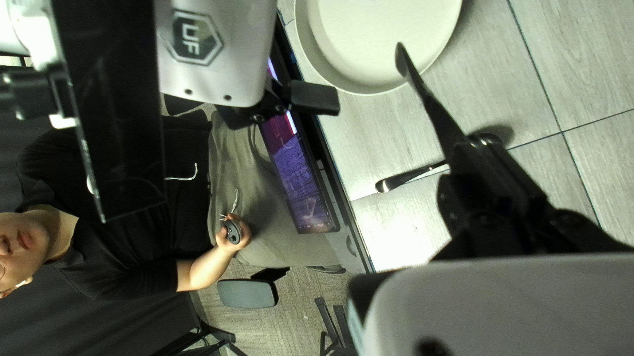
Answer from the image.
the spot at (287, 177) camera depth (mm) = 765
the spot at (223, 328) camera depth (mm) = 2389
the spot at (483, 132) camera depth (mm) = 490
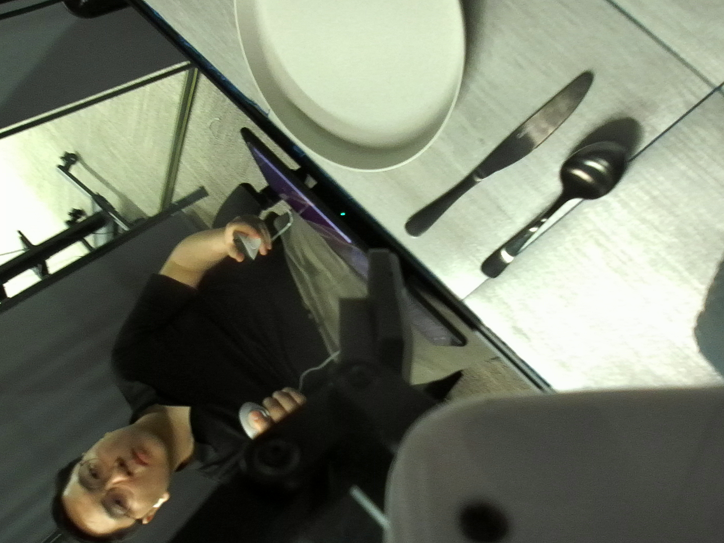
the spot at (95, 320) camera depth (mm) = 2245
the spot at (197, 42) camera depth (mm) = 618
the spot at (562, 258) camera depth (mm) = 495
